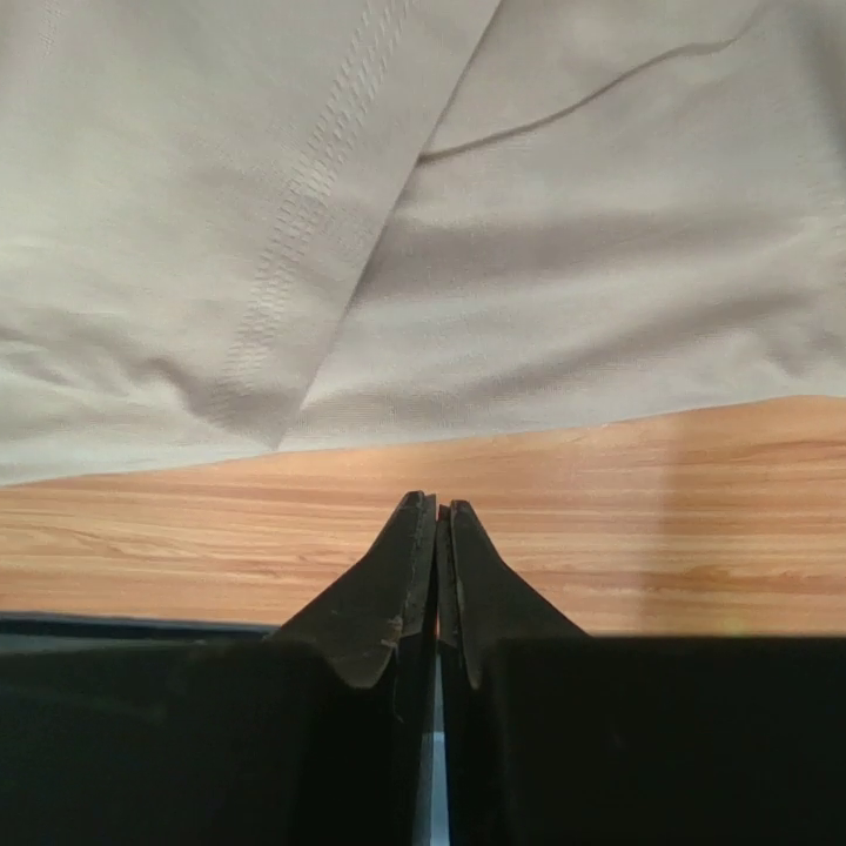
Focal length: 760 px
- distance, fingertips to the beige cloth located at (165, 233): 12.3cm
